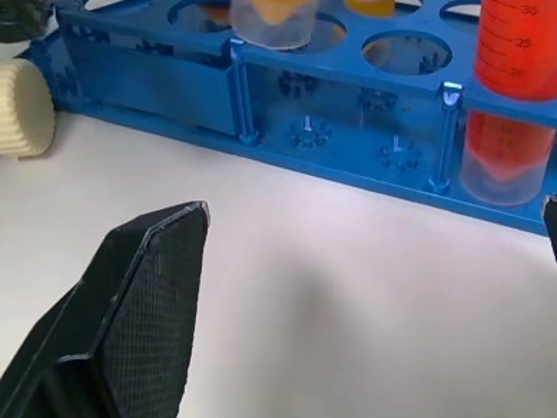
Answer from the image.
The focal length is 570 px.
ok so pixel (183, 301) and the red tube near (546, 9), which one is further away from the camera in this shot
Answer:
the red tube near (546, 9)
Estimate the true distance between the red tube near (546, 9) and pixel (241, 82). Answer in cm.
Answer:
10 cm
Is pixel (277, 252) located more distant from the camera compared to pixel (486, 13)? (Y/N)
Answer:
Y
Work out how far pixel (241, 82) is from the camera's viewpoint. Answer in cm.
Answer:
19 cm
For the log: distance between pixel (258, 153) and pixel (281, 324) in cm?
Answer:
7 cm
Which of these is closer to the viewer: pixel (258, 153) or pixel (371, 308)?
Answer:
pixel (371, 308)
How far is pixel (281, 324) from where the picture was taken in cm?
Answer:
16 cm
